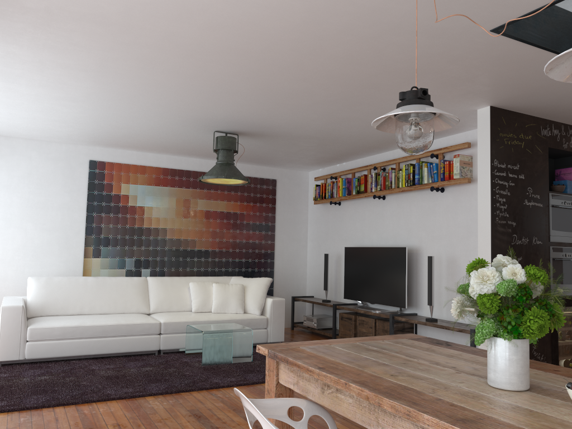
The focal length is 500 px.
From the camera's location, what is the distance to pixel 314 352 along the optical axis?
216 centimetres

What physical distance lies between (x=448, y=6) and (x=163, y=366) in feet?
13.1

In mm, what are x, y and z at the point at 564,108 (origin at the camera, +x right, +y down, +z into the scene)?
(2471, -939, 4395)

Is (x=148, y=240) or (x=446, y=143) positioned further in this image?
(x=148, y=240)

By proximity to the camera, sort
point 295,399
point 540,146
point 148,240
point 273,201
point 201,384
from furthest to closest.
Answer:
point 273,201
point 148,240
point 540,146
point 201,384
point 295,399

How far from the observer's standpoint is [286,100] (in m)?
4.36

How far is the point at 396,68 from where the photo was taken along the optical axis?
3565 mm

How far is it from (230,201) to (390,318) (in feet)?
9.97

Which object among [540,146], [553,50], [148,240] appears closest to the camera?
[553,50]

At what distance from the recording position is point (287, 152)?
6633 millimetres

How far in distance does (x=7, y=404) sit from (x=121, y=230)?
10.8 feet

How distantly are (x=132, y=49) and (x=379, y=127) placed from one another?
1.95m

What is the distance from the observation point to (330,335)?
263 inches

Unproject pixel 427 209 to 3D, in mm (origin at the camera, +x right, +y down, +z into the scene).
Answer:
(1634, -61, 5716)

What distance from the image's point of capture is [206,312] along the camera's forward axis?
6106mm

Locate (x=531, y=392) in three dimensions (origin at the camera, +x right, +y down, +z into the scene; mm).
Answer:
(793, 577, 1600)

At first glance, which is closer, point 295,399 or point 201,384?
point 295,399

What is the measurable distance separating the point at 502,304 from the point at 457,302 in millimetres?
145

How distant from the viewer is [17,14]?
2.88m

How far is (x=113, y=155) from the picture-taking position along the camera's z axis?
667 centimetres

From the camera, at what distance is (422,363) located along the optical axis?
2.00 meters

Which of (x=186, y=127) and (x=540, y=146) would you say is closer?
(x=540, y=146)

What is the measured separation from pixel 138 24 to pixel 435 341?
8.11 ft
